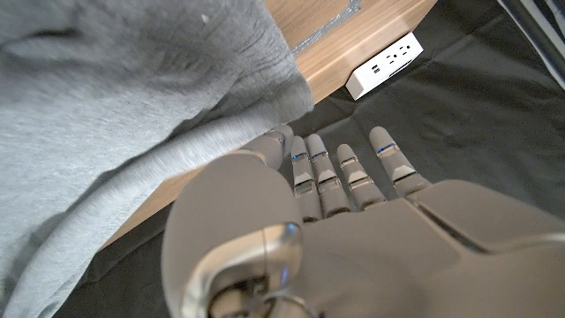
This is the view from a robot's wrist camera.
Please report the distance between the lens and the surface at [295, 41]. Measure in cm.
About 21.0 centimeters
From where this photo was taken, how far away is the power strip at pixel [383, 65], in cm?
About 40.7 centimeters
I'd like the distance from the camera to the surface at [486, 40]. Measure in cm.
About 44.3 centimeters
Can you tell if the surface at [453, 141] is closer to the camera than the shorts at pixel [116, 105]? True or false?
False
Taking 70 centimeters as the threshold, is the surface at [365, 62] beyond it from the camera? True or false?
False
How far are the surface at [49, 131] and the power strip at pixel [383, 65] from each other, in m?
About 0.487 meters
